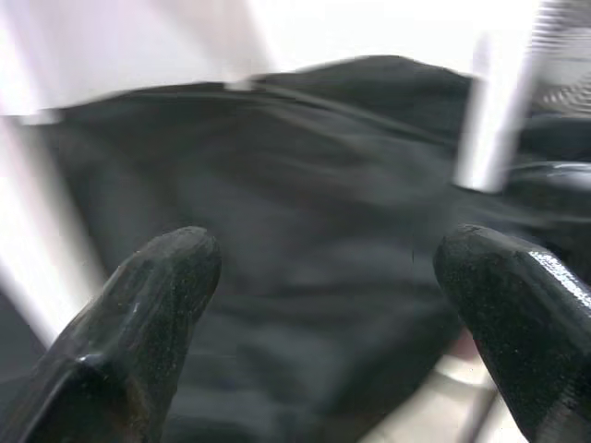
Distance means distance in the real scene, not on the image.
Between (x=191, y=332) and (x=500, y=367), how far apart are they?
6.5 centimetres

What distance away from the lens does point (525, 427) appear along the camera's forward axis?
6.8cm

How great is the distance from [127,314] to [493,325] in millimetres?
70

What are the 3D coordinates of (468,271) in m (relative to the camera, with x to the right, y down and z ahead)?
(0.039, 0.012, 0.085)

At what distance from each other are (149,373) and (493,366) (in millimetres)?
68

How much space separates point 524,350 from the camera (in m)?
0.067

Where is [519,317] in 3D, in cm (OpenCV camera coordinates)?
(4.0, 1.8, 6.8)

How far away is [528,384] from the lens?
0.218 feet

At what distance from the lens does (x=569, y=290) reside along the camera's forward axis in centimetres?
6.4

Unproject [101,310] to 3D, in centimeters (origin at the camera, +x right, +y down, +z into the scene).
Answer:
(-3.3, 1.5, 6.1)

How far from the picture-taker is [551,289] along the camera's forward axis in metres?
0.064

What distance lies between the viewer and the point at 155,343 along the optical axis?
0.064 meters

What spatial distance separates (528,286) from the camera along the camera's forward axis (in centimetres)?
6.7

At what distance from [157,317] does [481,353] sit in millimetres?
69

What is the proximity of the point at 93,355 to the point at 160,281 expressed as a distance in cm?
1.7

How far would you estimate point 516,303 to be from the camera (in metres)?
0.069

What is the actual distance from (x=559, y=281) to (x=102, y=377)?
0.077m

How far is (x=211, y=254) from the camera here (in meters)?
0.094
